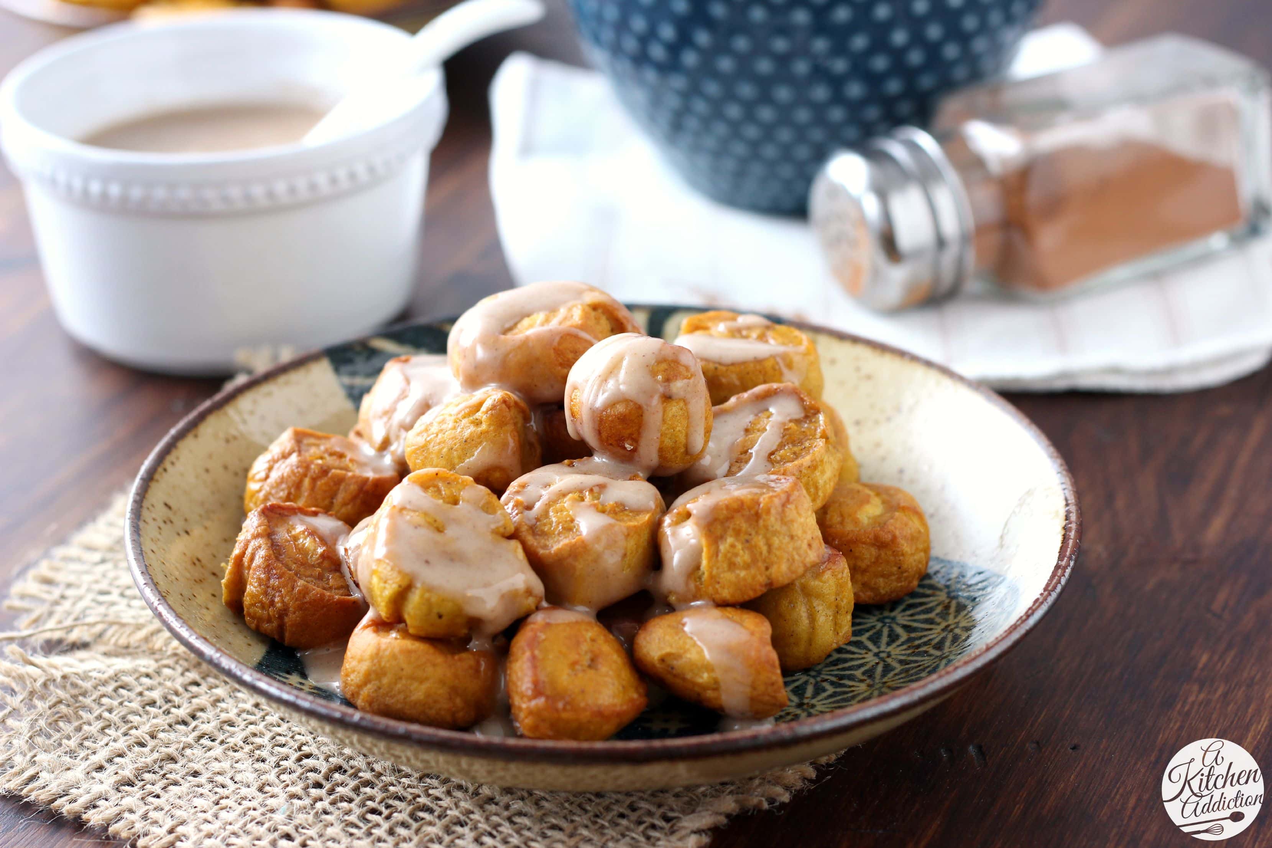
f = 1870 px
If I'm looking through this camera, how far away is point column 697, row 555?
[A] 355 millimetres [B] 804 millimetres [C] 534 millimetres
A
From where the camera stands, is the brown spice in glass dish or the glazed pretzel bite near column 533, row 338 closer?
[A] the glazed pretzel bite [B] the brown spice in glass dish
A
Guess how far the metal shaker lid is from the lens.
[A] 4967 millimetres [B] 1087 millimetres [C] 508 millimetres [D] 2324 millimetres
C
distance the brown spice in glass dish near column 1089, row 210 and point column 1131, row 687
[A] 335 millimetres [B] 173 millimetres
B
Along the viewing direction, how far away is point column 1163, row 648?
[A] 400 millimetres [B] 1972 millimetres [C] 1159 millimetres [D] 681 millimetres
A
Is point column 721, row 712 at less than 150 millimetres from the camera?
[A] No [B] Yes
A
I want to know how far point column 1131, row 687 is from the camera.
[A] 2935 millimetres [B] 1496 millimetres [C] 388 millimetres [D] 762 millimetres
C
